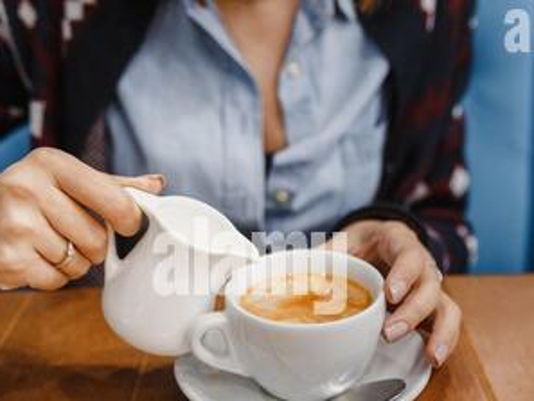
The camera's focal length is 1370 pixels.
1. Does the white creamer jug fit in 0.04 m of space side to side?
No.
